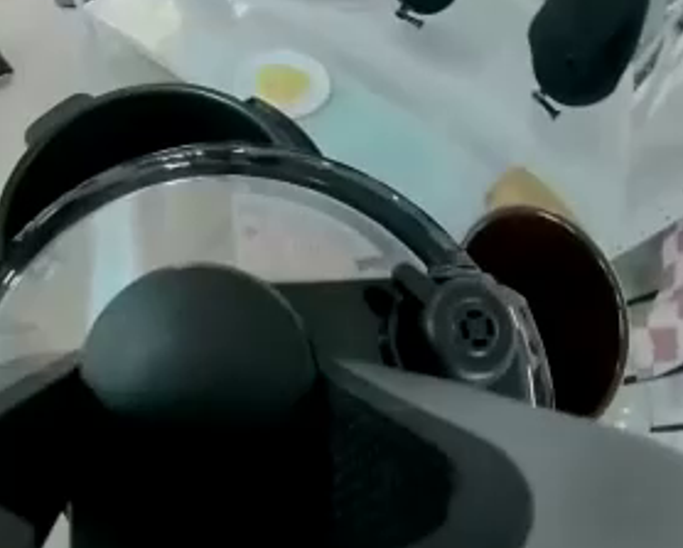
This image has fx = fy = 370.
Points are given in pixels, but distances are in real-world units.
The vector from point (318, 20) to point (463, 94) has a length of 30 cm.
The additional distance from the camera to point (156, 45), beyond point (409, 126), is 50 cm.
Given point (246, 114) and point (391, 74), the farther one from the lens is point (391, 74).
Depth comparison of point (153, 25) and point (463, 94): the farther is point (153, 25).
In camera coordinates, point (318, 20) has a depth of 61 cm.
Point (246, 114) lies at a distance from point (153, 25) of about 133 cm.
